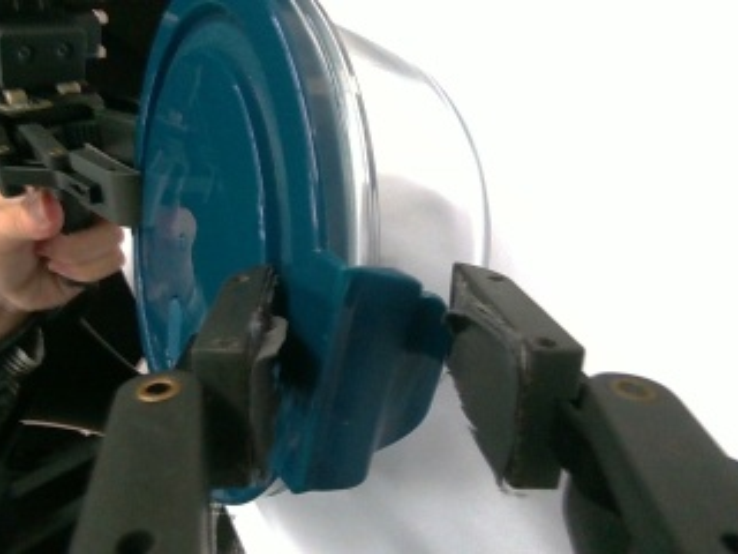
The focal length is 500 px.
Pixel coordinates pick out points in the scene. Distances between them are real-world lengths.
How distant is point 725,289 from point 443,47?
6.37 inches

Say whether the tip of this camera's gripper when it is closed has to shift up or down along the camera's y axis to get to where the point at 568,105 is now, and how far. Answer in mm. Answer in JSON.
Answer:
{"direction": "up", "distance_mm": 67}

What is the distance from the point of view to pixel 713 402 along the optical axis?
0.415 feet

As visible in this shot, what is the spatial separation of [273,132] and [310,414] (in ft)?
0.178

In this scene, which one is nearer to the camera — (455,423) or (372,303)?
(372,303)

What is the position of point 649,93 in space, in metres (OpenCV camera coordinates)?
(0.088, -0.058, 0.167)

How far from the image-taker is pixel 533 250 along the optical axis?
0.171 m

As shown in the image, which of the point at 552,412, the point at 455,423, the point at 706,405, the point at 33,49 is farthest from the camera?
the point at 33,49

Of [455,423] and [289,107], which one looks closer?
[289,107]

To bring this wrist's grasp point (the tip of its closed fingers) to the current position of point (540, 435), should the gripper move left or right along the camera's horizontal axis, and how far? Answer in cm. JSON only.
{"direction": "right", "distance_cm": 2.7}

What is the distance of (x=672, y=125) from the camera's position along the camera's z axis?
158mm

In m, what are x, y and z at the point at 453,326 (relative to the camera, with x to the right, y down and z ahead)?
(0.015, 0.009, 0.095)

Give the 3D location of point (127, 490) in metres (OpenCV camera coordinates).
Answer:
(-0.024, 0.022, 0.049)

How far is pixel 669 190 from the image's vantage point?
15.1 centimetres

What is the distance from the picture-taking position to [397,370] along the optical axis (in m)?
0.096

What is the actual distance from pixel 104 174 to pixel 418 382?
0.477 ft

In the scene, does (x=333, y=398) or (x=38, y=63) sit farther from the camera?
(x=38, y=63)

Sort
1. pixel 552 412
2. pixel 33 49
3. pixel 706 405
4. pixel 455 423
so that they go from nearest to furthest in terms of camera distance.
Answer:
pixel 552 412 → pixel 706 405 → pixel 455 423 → pixel 33 49

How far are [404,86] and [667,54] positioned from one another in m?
0.106

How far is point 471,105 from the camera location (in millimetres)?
214

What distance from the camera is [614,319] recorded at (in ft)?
0.483

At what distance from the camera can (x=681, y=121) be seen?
0.516ft

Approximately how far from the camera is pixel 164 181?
0.607 feet

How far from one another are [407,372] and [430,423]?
0.077 m

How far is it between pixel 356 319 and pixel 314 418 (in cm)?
2.0

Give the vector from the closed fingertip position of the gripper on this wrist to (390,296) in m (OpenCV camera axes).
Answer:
(0.006, -0.003, -0.025)

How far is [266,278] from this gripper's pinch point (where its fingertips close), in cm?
2.7
